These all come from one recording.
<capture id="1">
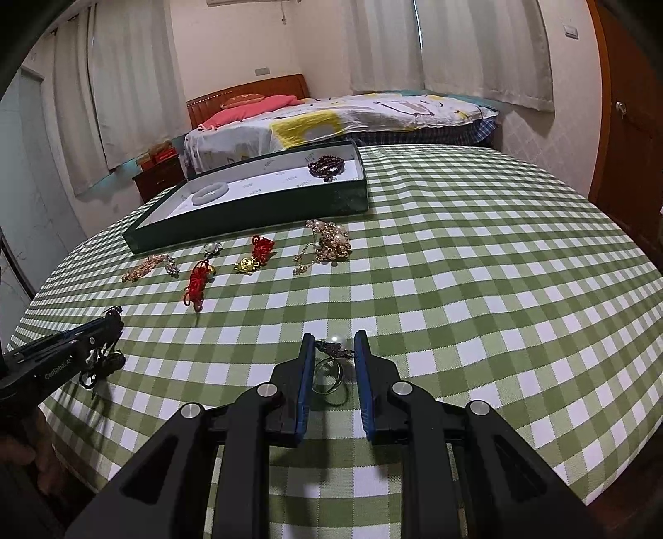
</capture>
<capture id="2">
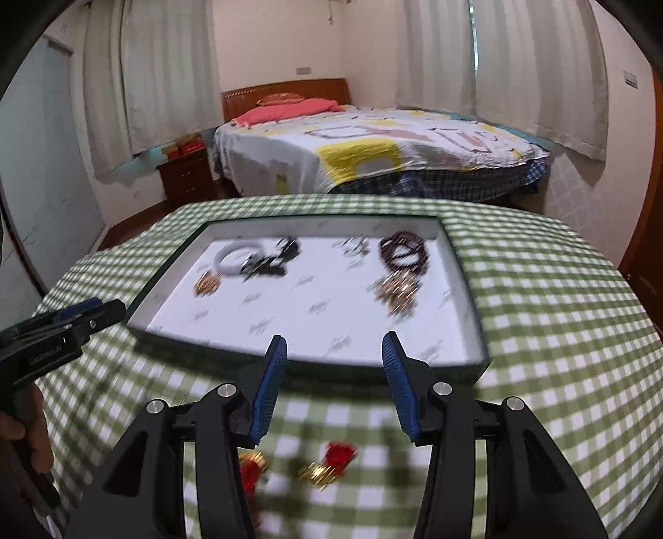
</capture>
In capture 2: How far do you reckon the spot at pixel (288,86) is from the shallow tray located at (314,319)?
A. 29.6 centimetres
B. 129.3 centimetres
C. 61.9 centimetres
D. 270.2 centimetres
D

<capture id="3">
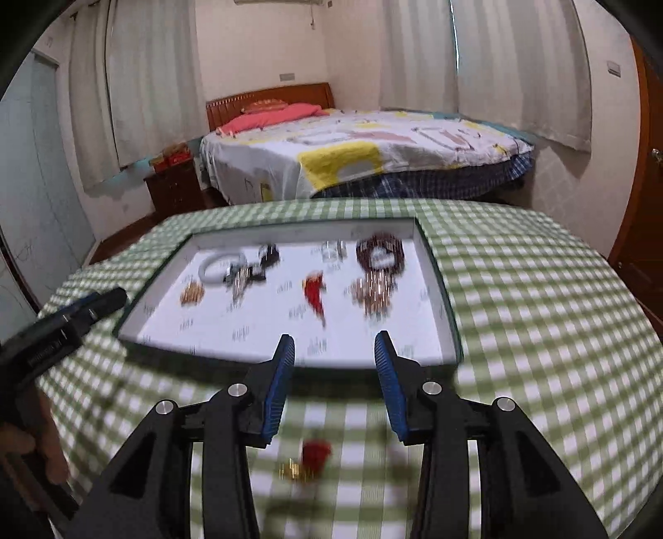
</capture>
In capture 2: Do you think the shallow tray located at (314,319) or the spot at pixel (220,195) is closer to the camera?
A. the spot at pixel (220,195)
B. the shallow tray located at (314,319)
B

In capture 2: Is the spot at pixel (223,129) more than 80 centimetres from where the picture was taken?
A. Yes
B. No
A

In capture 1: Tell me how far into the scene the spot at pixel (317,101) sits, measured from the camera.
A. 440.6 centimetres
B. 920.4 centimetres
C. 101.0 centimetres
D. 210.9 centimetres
D

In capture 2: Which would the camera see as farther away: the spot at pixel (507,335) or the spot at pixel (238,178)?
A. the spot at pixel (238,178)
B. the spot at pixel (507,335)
A

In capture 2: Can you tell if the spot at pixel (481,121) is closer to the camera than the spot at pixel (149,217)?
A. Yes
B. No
A

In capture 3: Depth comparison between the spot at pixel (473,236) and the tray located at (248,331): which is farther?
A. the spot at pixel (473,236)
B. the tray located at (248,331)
A

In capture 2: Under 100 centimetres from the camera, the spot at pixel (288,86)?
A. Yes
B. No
B

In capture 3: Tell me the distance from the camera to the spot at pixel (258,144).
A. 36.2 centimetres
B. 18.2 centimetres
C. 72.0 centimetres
C

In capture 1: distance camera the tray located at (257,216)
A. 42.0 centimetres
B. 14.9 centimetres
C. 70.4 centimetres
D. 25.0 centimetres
D

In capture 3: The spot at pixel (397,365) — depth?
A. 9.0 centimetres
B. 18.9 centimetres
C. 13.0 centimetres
A

